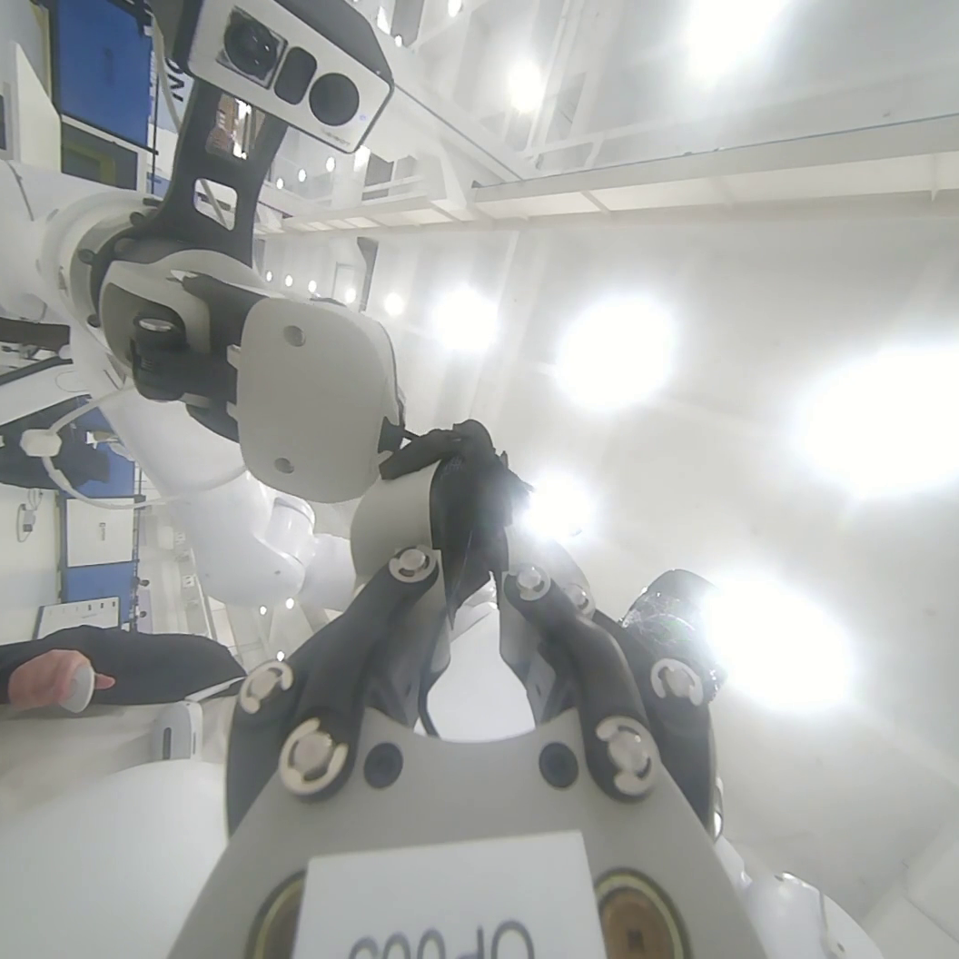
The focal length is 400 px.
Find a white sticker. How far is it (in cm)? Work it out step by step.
Location: (521, 897)
Opposite edges: (304, 895), (594, 895)
Apparent size = 594 - 304 = 290 px
Real size ~ 3.5 cm
Depth = focal length * real size / apparent size = 400 * 3.5 / 290 = 4.8 cm
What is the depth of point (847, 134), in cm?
318.4
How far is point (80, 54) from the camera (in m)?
3.760
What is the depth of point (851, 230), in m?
3.551
